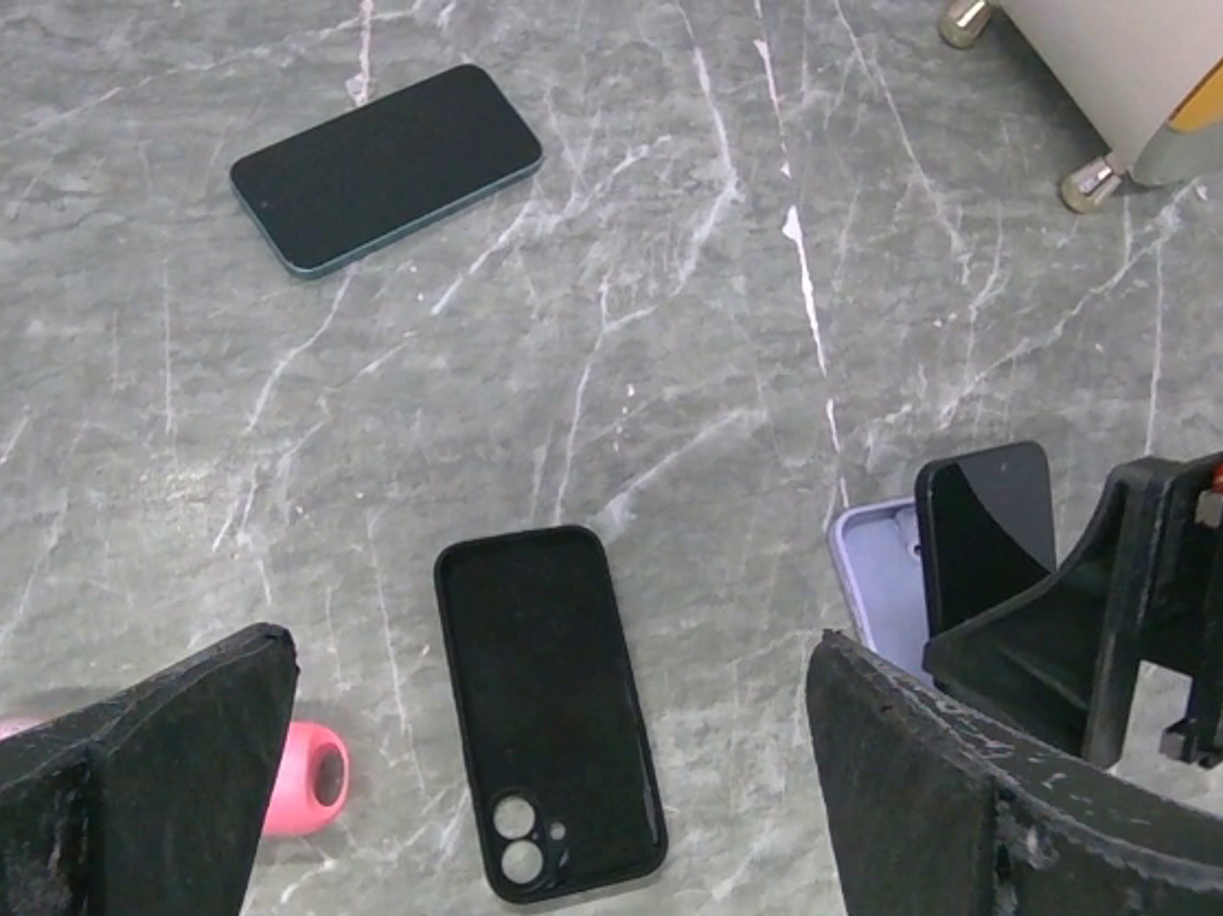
Suppose you trimmed away the left half of the picture. Would most of the lilac case near (875, 531) remain?
Options: no | yes
yes
To drop the lilac case near (875, 531) out of the shot soonest, which way should the camera pan, right or left?
Options: right | left
left
